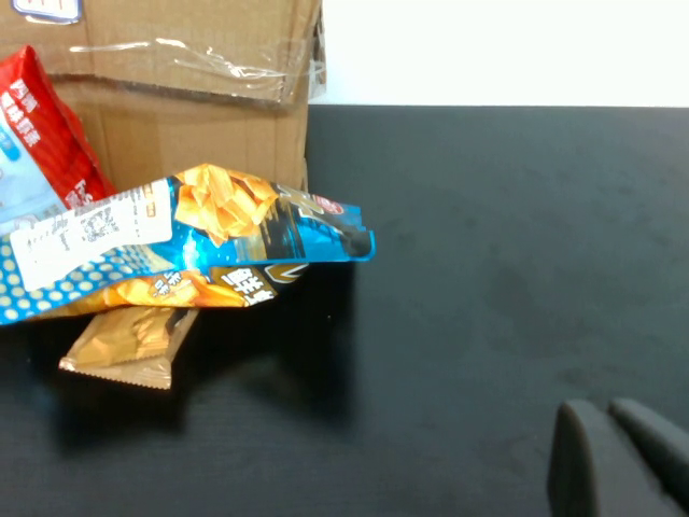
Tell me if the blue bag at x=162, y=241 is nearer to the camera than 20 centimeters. no
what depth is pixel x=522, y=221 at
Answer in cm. about 50.5 centimeters
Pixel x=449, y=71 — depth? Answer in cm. about 62.1 centimeters
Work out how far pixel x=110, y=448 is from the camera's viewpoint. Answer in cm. about 34.5 centimeters
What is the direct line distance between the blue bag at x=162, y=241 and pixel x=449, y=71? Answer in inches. about 14.5 inches
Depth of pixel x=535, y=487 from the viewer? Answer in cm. about 34.2 centimeters
